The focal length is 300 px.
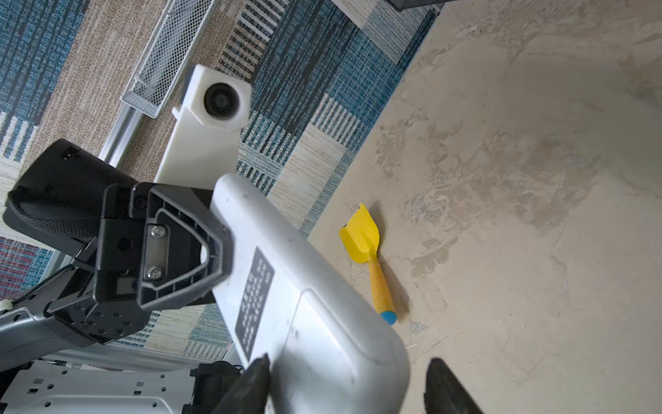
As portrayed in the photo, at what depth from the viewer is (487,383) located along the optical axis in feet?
0.849

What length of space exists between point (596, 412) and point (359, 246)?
32.7cm

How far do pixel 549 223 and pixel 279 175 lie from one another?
541mm

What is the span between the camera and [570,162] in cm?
27.0

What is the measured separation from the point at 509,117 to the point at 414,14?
0.421 meters

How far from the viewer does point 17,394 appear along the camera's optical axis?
36.0 cm

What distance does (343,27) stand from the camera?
61.7cm

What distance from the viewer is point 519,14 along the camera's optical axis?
1.315ft

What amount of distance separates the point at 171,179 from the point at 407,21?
25.09 inches

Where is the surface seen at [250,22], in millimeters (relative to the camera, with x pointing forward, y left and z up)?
(570, 149, 323)

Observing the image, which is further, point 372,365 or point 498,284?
point 498,284

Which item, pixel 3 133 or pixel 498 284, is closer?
pixel 498 284

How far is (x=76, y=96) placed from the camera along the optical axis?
21.27 inches

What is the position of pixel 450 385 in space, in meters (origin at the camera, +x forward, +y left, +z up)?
(0.077, -0.032, -0.044)

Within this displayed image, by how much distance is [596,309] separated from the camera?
21.5cm

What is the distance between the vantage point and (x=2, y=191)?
0.560m

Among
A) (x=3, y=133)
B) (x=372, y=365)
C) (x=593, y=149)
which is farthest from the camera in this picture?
(x=3, y=133)

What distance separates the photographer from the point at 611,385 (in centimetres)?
19.4

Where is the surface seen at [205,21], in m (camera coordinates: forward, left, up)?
(0.510, 0.206, 0.287)

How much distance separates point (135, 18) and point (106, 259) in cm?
51.4

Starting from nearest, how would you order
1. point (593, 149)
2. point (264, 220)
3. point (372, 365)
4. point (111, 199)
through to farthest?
point (372, 365) → point (264, 220) → point (111, 199) → point (593, 149)

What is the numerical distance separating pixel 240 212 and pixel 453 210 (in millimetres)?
304

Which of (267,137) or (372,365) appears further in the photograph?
(267,137)
